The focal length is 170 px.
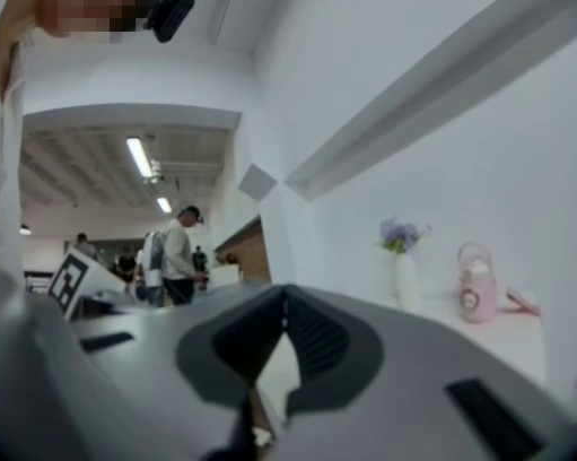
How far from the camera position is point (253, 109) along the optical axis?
1062mm

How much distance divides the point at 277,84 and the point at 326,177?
2.590 feet

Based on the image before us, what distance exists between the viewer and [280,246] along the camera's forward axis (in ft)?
3.586

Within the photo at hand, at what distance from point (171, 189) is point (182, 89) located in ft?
11.903

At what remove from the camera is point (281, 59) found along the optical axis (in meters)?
0.841

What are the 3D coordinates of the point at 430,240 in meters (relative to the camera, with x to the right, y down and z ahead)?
(0.498, 0.049, 0.507)

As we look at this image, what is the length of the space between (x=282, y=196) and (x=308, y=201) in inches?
7.12

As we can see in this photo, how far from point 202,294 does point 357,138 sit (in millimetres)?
1714

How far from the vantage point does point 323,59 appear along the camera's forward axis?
0.560 m

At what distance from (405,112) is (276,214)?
2.889 ft

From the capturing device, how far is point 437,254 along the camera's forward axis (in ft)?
1.612

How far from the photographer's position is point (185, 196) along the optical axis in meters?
4.414

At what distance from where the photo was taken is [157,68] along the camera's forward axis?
0.773 meters

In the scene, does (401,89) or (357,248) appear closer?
(401,89)

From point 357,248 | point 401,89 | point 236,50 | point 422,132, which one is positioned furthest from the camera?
point 236,50

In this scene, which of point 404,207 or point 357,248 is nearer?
point 404,207

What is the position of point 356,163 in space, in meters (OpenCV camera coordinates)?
(0.324, -0.309, 0.732)

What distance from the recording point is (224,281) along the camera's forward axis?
74.15 inches

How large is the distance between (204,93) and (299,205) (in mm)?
1134

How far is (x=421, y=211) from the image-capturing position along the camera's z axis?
1.711 feet

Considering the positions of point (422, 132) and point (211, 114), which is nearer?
point (422, 132)

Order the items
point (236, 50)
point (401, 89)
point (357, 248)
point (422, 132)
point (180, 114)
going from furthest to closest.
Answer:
1. point (236, 50)
2. point (180, 114)
3. point (357, 248)
4. point (422, 132)
5. point (401, 89)

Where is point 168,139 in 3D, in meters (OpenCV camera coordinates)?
(-2.074, -1.506, 2.271)
